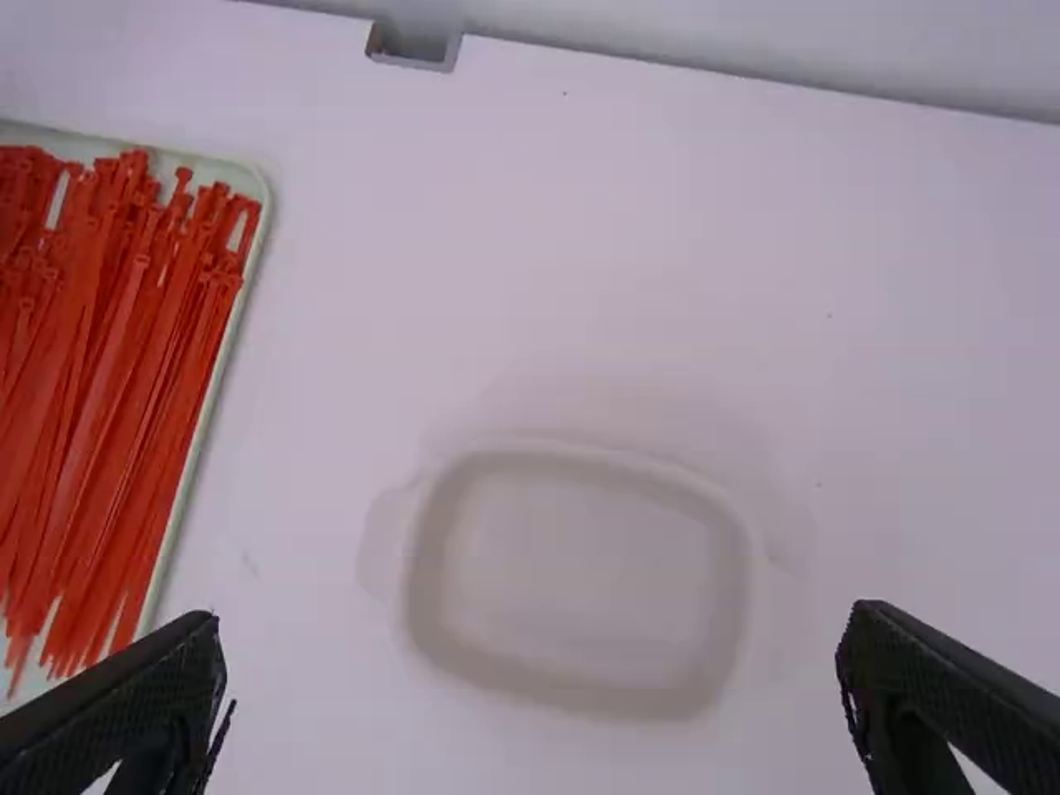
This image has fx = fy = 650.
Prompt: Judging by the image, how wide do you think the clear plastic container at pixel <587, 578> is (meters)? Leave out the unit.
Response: 0.145

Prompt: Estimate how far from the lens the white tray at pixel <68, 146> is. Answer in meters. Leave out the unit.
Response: 0.445

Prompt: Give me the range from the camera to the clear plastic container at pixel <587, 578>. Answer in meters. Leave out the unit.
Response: 0.381

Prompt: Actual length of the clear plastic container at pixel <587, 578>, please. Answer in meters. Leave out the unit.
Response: 0.236

